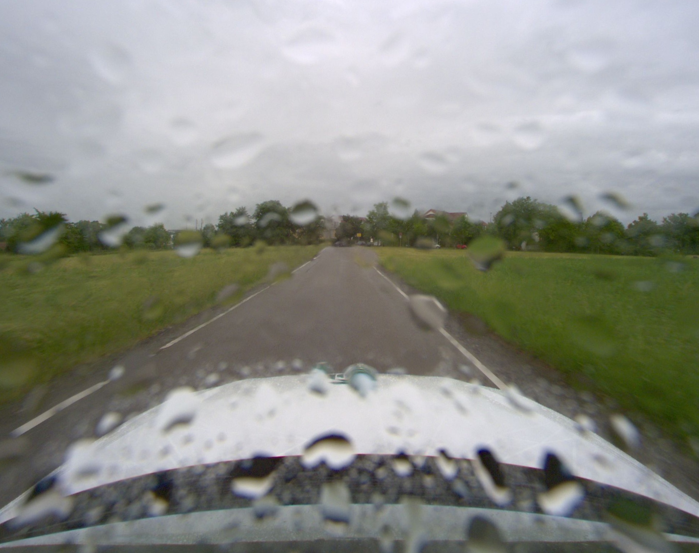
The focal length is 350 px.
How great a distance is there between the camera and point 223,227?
7237 centimetres

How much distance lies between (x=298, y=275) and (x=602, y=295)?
11553mm

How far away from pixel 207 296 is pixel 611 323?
8.54m

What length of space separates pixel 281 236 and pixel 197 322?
2785 inches

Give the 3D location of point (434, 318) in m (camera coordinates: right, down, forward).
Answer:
(1.74, 0.82, 7.40)

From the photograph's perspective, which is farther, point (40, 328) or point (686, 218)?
point (686, 218)

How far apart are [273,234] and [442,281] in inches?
2632

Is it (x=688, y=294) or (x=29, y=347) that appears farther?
(x=688, y=294)

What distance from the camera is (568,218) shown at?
211 feet

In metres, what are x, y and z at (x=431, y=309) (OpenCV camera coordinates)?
(1.90, 0.73, 8.37)

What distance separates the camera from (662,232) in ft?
207

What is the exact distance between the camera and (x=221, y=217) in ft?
240

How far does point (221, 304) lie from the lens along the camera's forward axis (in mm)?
8879

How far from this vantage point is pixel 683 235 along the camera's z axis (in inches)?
2462

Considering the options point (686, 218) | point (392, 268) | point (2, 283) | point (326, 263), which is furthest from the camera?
point (686, 218)

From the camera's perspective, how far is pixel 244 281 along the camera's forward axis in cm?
1288

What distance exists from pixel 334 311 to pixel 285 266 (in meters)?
12.4

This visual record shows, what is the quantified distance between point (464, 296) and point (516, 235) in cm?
6884

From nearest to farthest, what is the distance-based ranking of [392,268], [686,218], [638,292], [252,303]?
[638,292]
[252,303]
[392,268]
[686,218]

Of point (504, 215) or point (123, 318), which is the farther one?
point (504, 215)

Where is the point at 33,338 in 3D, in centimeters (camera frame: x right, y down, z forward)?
(-374, 71, 414)

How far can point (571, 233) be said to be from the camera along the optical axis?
217 ft

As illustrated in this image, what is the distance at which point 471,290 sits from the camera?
8964 millimetres
